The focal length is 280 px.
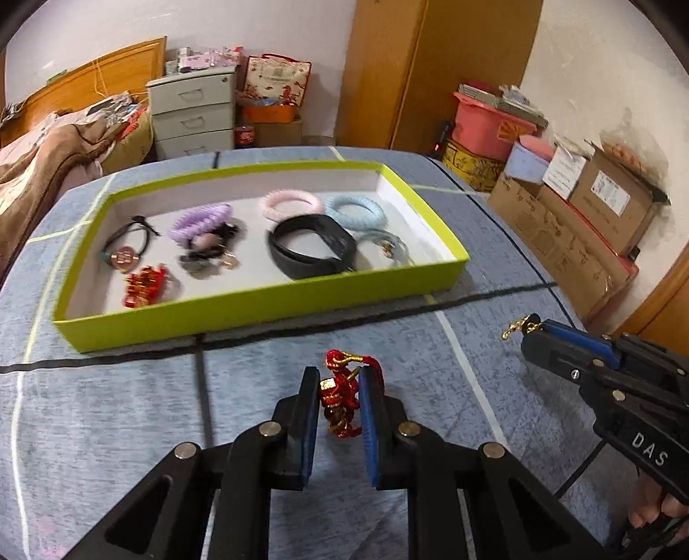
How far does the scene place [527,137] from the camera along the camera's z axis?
751 millimetres

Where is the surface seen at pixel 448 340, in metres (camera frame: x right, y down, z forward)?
(0.068, 0.038, 0.169)

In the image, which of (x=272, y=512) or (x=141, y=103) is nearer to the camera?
(x=272, y=512)

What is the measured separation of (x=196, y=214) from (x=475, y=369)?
0.238 metres

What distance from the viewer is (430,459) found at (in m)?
0.060

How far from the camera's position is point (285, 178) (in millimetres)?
246

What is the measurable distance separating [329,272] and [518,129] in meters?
1.053

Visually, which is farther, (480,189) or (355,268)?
(480,189)

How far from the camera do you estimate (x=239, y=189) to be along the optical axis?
235 millimetres

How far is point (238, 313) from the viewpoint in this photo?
5.47 inches

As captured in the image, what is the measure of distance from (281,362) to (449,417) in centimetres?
9.7

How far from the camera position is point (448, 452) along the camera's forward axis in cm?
6.3

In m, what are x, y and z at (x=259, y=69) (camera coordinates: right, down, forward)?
(-0.426, -1.108, 1.104)

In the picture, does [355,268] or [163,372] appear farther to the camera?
[355,268]

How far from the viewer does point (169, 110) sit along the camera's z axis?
862 millimetres

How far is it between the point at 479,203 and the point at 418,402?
28.4 centimetres

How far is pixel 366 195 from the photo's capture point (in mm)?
278
